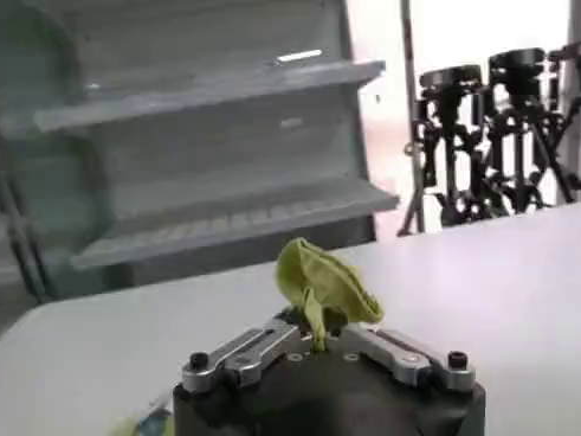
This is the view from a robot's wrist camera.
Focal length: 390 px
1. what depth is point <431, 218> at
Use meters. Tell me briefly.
Point <431, 218> appears at a camera distance of 1.437 m.
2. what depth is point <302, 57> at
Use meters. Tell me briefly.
Point <302, 57> appears at a camera distance of 1.379 m.
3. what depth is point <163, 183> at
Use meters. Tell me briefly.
Point <163, 183> appears at a camera distance of 1.365 m.
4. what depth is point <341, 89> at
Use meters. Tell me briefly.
Point <341, 89> appears at a camera distance of 1.372 m.
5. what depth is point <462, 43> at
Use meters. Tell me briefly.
Point <462, 43> appears at a camera distance of 1.643 m.
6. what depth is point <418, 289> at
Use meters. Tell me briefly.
Point <418, 289> appears at a camera distance of 0.441 m.
